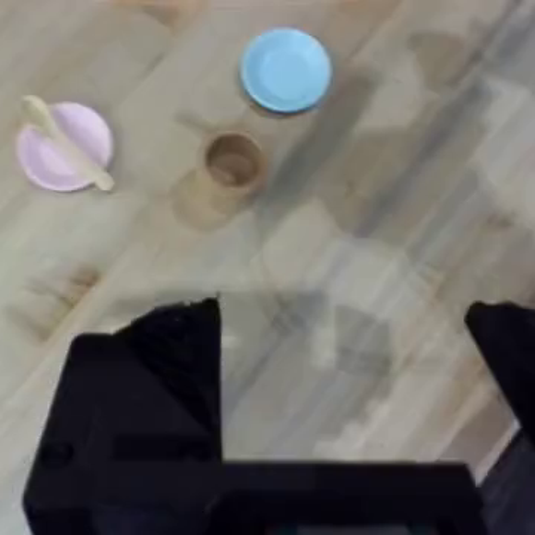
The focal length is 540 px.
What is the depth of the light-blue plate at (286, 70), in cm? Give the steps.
True span ≈ 8.5 cm
Edges: (238, 71), (333, 71)
Span in pixels = 333 - 238 = 95 px
Depth = focal length * true span / span in pixels = 540 * 8.5 / 95 = 48.3 cm
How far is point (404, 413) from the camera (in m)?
0.454
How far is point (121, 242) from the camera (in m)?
0.463
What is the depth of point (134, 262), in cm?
46.1
